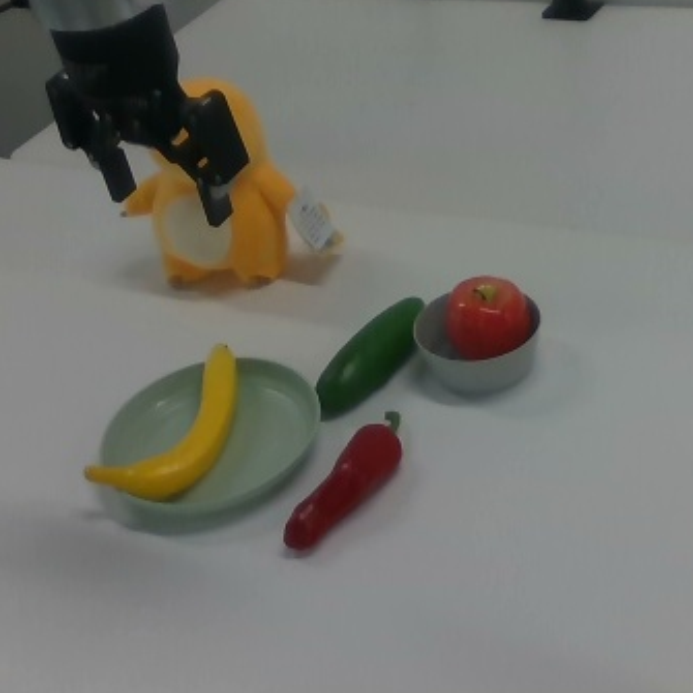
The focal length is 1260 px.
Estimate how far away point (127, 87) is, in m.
0.814
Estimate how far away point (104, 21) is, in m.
0.778
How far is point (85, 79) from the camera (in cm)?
81.4
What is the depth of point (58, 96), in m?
0.883
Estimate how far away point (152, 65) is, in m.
0.815
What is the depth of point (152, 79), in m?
0.819
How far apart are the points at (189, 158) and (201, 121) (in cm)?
4.3
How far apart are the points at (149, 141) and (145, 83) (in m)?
0.050
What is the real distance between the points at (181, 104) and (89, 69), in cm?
6.3
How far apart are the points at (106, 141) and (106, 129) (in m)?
0.015
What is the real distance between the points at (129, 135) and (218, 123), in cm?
7.7
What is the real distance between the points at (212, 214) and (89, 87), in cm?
12.4
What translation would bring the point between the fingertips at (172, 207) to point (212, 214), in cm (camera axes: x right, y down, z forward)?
3.4, 0.6, -3.9
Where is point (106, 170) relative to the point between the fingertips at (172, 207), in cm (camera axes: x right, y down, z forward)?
-4.7, -2.7, -0.5
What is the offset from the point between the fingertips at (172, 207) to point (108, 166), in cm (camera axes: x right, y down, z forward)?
-4.6, -3.0, -0.4
